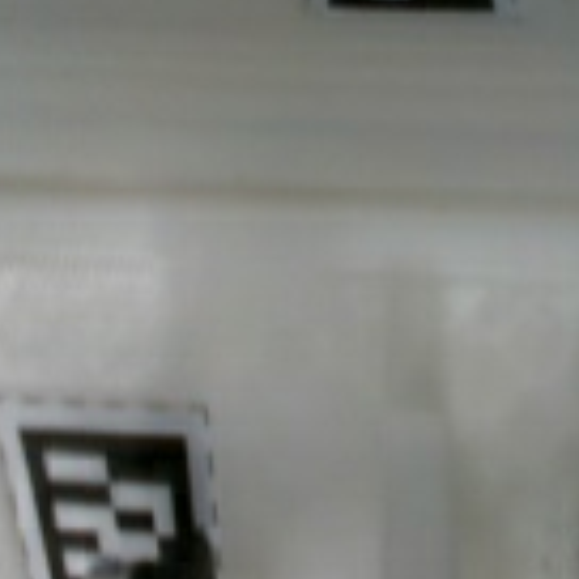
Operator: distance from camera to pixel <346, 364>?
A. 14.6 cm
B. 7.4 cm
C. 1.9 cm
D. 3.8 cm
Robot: B
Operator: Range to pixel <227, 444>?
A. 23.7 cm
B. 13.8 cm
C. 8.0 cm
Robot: C
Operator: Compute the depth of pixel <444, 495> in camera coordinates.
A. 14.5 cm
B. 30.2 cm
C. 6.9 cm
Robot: C
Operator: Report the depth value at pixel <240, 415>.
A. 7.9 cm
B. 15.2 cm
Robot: A
